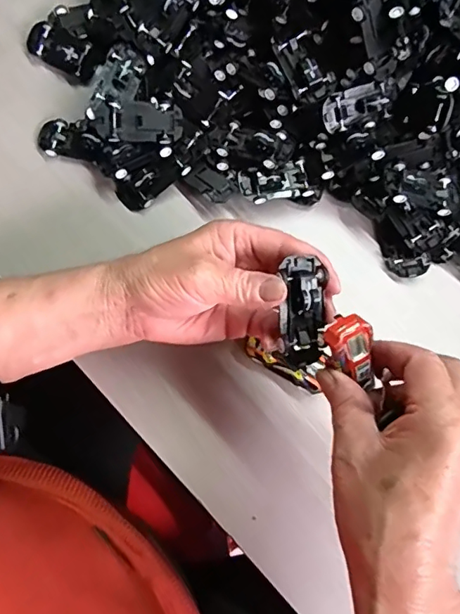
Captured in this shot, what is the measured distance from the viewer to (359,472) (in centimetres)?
24.8

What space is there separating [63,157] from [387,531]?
0.337m

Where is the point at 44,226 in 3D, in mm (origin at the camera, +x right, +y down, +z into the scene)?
(-150, -65, 401)

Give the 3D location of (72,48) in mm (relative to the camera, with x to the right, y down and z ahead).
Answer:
(-129, -211, 394)

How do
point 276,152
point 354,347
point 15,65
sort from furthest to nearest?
point 15,65 > point 276,152 > point 354,347

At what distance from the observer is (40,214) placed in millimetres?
399

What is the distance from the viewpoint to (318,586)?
13.08 inches

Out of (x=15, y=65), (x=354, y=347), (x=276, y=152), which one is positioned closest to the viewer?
(x=354, y=347)

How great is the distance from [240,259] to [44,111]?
0.743 feet

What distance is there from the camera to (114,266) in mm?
308

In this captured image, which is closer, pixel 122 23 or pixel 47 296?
pixel 47 296

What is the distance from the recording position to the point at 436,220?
0.386m

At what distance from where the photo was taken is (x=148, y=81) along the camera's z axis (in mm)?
391

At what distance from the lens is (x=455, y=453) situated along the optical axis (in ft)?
0.756

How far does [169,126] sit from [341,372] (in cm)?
22.3

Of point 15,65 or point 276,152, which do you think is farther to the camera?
point 15,65

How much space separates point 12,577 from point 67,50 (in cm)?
36.8

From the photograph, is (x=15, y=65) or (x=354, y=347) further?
(x=15, y=65)

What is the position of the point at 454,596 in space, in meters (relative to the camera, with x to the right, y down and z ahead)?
(0.100, 0.129, 0.241)

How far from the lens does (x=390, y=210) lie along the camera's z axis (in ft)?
1.282

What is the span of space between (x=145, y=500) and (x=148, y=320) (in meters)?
0.322

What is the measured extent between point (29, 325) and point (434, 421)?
0.754ft

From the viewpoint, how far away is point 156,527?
21.07 inches
